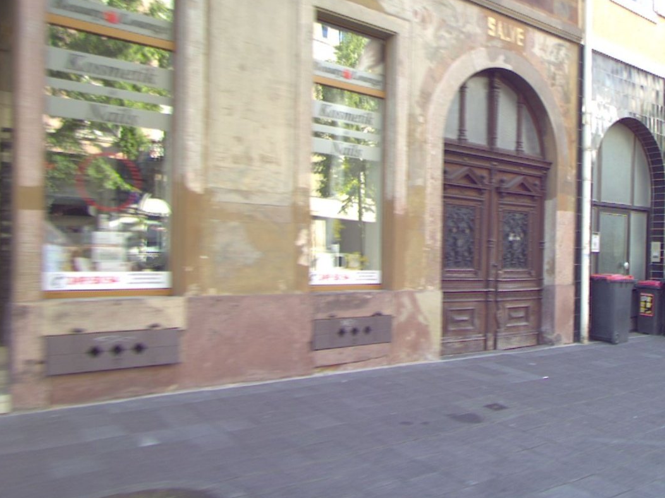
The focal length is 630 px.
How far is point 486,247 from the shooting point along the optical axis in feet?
28.0

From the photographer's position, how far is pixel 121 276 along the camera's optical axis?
19.6 ft

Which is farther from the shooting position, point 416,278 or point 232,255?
point 416,278

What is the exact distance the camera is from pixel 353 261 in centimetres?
855

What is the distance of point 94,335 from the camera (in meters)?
5.58

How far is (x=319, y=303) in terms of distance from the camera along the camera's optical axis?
676cm

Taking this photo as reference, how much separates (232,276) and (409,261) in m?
2.22

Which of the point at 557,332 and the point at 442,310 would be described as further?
the point at 557,332

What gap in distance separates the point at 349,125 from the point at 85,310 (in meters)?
4.42

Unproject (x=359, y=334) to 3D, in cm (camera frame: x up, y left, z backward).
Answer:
(-93, -32, -704)

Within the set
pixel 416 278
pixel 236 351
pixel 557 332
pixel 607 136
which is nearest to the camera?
pixel 236 351

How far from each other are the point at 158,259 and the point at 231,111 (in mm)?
1533

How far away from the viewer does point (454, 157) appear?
8.13 meters

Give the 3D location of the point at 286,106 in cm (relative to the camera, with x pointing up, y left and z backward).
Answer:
(141, 45, -659)

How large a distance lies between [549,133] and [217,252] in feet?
17.8

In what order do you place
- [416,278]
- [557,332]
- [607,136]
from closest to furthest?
[416,278]
[557,332]
[607,136]

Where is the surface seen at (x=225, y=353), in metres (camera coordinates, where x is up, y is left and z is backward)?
(-0.97, 1.00, -6.20)

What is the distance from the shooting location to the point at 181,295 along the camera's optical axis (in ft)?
19.7

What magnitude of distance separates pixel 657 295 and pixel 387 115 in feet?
20.4

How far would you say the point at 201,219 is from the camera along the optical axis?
6114mm

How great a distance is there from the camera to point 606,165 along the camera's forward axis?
10.0 meters

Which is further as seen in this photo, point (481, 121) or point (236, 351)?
point (481, 121)

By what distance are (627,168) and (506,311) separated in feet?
12.7
